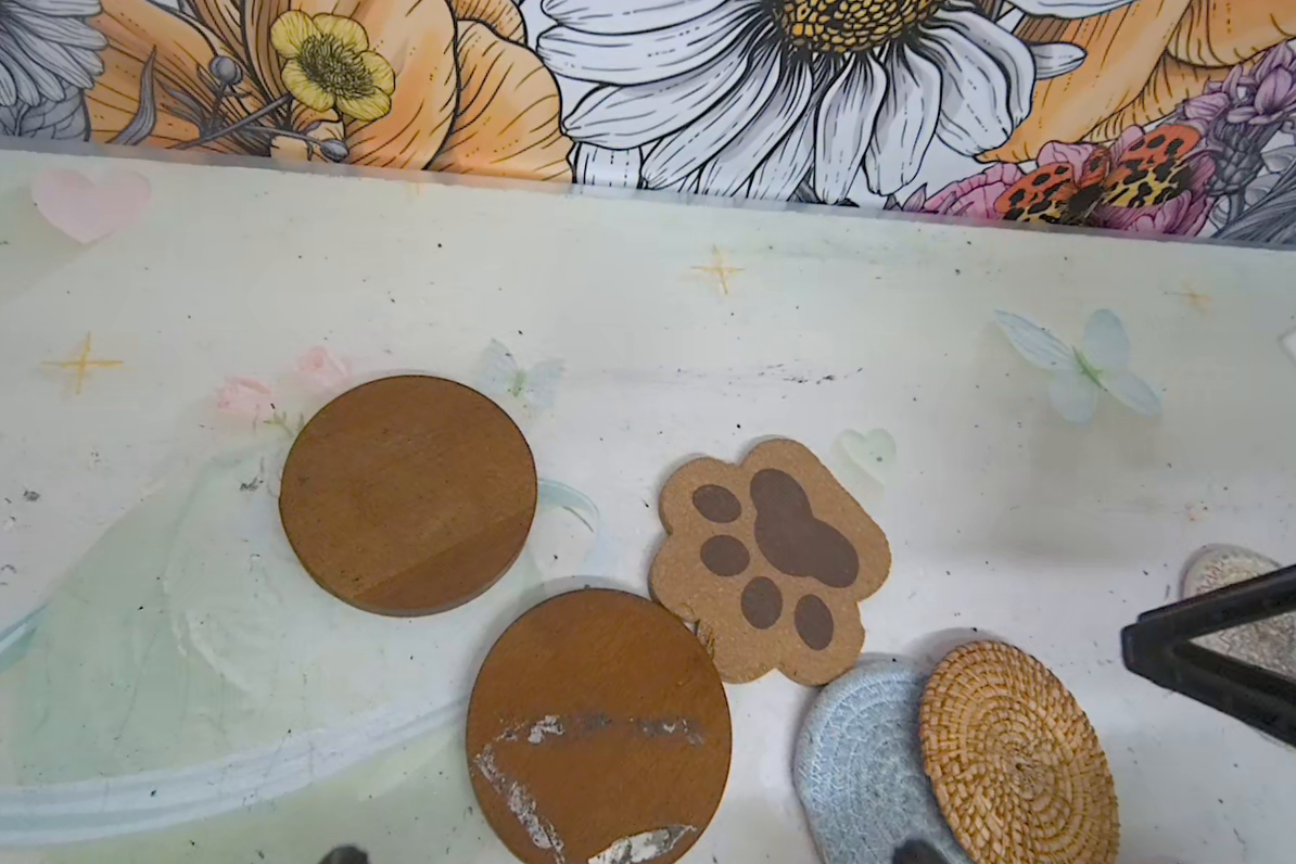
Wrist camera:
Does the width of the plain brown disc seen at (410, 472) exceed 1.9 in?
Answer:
Yes.
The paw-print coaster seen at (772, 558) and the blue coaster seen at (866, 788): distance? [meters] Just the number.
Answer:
0.103
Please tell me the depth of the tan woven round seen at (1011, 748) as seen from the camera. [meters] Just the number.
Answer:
0.336
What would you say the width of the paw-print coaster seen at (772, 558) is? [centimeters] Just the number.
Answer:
11.9
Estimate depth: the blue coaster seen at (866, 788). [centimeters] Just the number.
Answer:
31.8
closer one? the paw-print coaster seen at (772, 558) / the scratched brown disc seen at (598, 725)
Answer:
scratched brown disc
